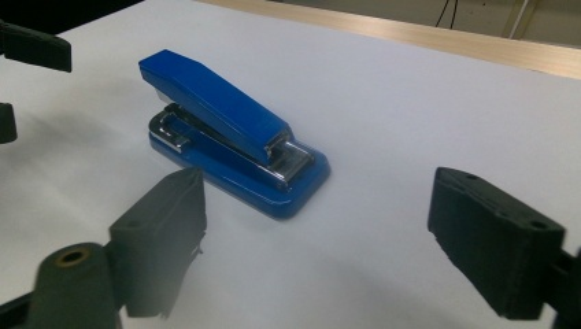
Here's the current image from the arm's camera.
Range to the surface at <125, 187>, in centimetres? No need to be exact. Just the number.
19
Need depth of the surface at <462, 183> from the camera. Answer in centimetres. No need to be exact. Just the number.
8
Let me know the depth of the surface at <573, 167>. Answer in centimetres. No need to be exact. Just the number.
17
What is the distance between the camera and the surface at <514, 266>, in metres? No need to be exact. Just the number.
0.06
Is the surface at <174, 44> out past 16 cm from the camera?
yes
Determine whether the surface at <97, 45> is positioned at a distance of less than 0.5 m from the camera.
yes
